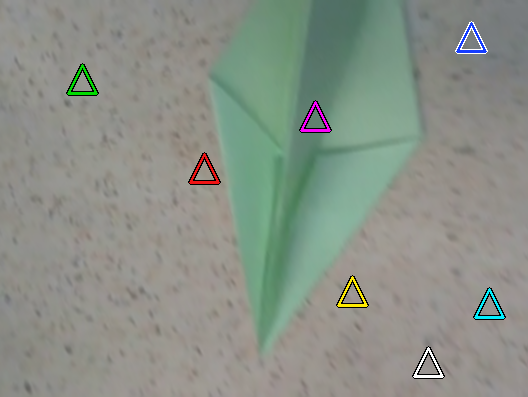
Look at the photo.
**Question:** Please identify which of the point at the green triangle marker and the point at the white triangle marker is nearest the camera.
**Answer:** Looks like the point at the white triangle marker.

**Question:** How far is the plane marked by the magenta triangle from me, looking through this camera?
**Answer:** About 34 centimeters.

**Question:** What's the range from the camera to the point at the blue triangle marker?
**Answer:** It's about 34 centimeters away.

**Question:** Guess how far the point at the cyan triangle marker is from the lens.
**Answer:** 30 centimeters.

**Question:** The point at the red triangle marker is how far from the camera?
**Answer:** Approximately 34 centimeters.

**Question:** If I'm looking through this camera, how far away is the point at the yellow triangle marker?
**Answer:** Around 31 centimeters.

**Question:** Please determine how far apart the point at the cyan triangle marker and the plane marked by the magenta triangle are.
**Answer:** Somewhere around 13 centimeters.

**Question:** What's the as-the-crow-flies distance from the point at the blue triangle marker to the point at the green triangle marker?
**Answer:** Estimated: 20 centimeters.

